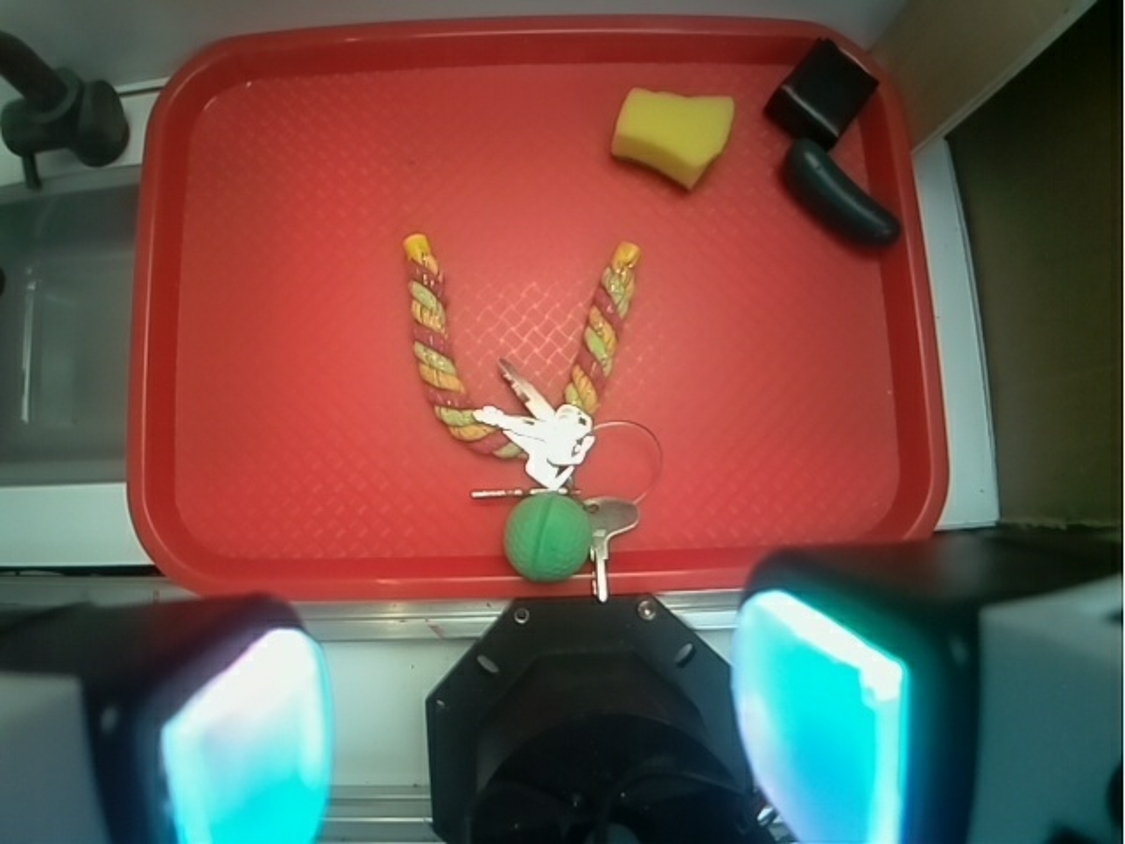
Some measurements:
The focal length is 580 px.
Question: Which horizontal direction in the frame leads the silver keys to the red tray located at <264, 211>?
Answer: left

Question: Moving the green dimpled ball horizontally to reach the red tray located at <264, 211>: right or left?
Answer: left

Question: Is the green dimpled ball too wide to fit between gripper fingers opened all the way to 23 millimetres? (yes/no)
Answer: yes

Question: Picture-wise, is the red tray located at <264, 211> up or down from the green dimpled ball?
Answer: up

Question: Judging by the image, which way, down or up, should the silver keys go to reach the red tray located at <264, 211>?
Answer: up

